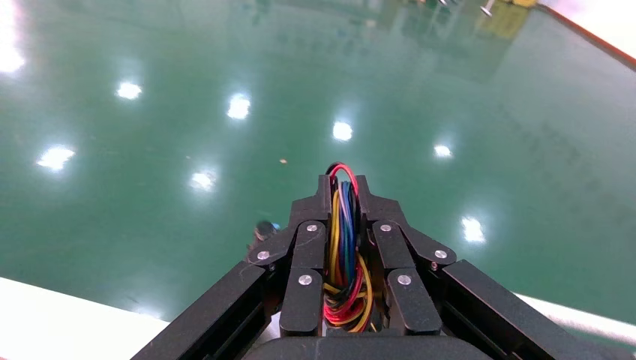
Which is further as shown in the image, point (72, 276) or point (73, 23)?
point (73, 23)

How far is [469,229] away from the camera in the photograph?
2000mm

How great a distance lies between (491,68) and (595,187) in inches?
83.31

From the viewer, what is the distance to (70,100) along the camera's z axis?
195.6cm

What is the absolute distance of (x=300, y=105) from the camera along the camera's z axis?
2.564 metres

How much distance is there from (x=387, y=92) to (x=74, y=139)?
2480mm

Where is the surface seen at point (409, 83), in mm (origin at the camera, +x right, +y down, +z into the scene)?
(924, -1041, 3395)

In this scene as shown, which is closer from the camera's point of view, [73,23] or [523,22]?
[73,23]

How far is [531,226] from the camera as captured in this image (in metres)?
2.172

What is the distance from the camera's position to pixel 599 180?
2.871 metres

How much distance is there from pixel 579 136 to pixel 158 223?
4054mm

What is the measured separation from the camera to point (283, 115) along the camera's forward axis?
2.414 m

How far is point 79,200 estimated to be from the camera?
1490 mm

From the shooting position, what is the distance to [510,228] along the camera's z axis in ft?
6.901

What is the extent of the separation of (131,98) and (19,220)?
41.21 inches

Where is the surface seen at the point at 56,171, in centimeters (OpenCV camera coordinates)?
(-127.7, -6.0, 156.9)

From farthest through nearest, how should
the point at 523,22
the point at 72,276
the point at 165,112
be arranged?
the point at 523,22
the point at 165,112
the point at 72,276

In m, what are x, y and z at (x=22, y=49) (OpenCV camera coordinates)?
(-2.033, -0.918, 2.213)

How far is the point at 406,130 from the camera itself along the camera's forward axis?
2.685 m

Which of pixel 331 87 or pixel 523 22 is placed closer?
pixel 331 87

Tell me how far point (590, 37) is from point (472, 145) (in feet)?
16.576

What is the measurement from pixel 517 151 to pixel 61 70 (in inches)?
140.59

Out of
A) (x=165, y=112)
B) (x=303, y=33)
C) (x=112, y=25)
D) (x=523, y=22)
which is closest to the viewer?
(x=165, y=112)
